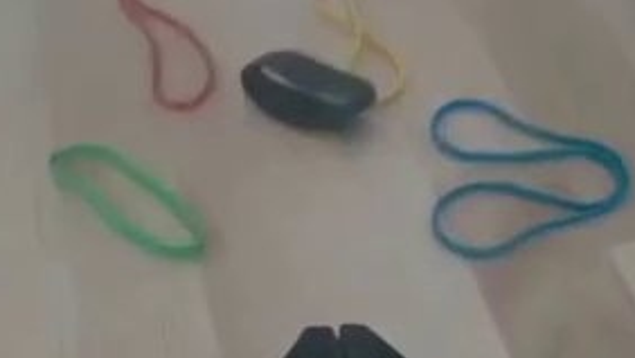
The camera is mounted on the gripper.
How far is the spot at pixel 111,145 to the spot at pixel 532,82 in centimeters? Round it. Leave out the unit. 18
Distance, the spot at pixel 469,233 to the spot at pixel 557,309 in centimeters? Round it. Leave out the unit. 4
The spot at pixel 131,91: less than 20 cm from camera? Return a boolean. false
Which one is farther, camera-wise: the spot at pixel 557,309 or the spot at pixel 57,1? spot at pixel 57,1
